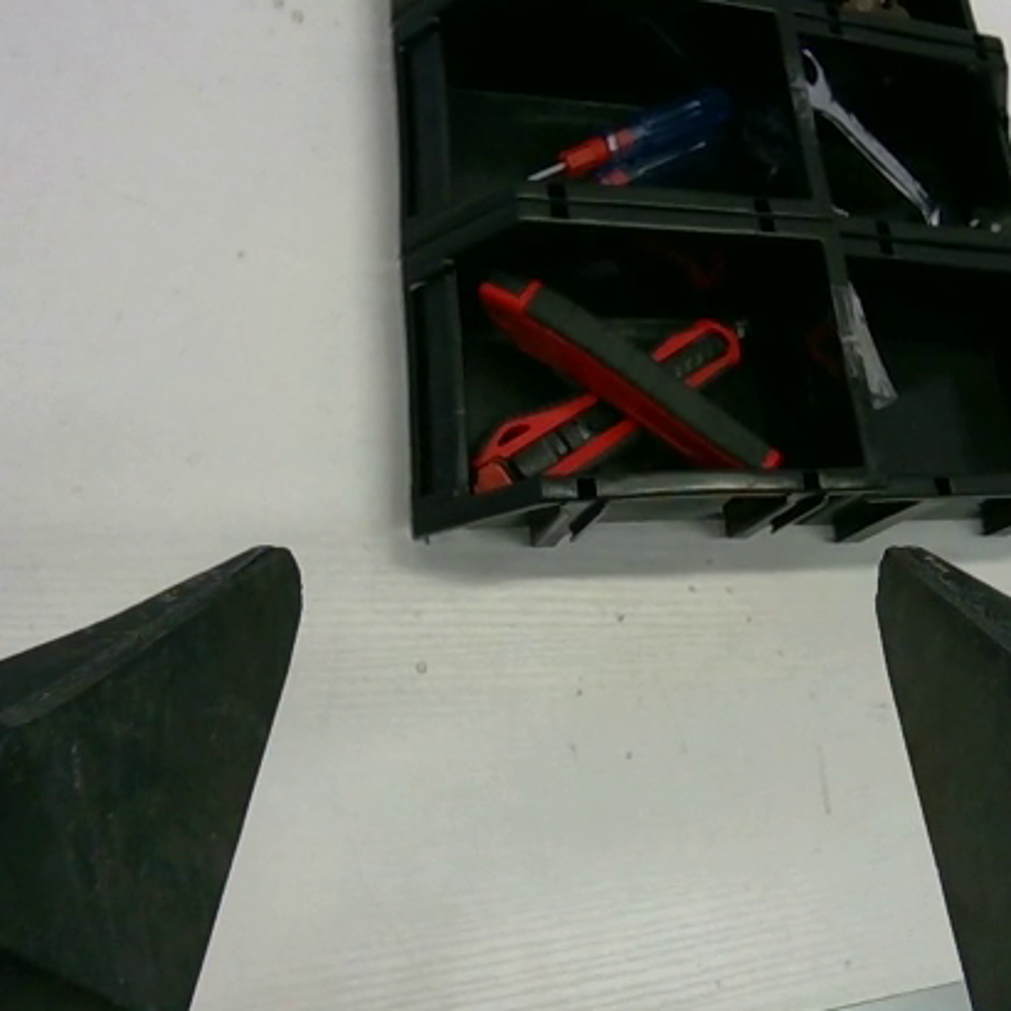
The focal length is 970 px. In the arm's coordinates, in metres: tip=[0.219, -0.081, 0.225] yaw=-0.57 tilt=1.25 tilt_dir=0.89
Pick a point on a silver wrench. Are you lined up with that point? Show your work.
Silver wrench: at (874, 146)
Where the gripper would land if lowered vertically: (406, 708)
Offset right in the image ≈ 0.211 m
Offset up in the image ≈ 0.281 m
Image right, in the arm's axes = (cos(yaw), sin(yaw)) = (cos(-0.57), sin(-0.57)) = (0.842, -0.540)
Image up, in the arm's axes = (-sin(yaw), cos(yaw)) = (0.540, 0.842)
Move = offset right × image right + offset up × image up = 0.211 × (0.842, -0.540) + 0.281 × (0.540, 0.842) = (0.329, 0.123) m
New position = tip + move = (0.219, -0.081) + (0.329, 0.123) = (0.548, 0.042) m
Distance to move = √(0.329² + 0.123²) = 0.351 m
Lined up (within 0.02 m)? 0.351 ≥ 0.02, so no
